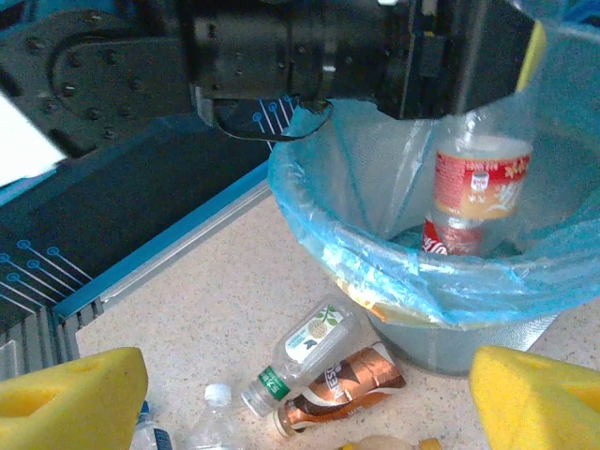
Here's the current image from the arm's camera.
Is it the case that pixel 406,61 is closer to the camera than pixel 405,300?
(A) No
(B) Yes
(B) Yes
nearer the camera? pixel 494,172 or pixel 462,262
(A) pixel 462,262
(B) pixel 494,172
(A) pixel 462,262
From this vantage point, how far off is pixel 204,35?
(A) 9.4 centimetres
(B) 17.6 centimetres
(B) 17.6 centimetres
I want the one farther from the camera, pixel 140,419 or pixel 474,56.
(A) pixel 140,419
(B) pixel 474,56
(A) pixel 140,419
For the log: distance between pixel 204,35 and pixel 462,262?
(A) 4.0 centimetres
(B) 17.5 centimetres
(C) 8.3 centimetres
(B) 17.5 centimetres
How much is the distance from pixel 405,300 to pixel 474,56?
(A) 14.9 centimetres
(B) 40.0 centimetres
(C) 24.4 centimetres
(A) 14.9 centimetres
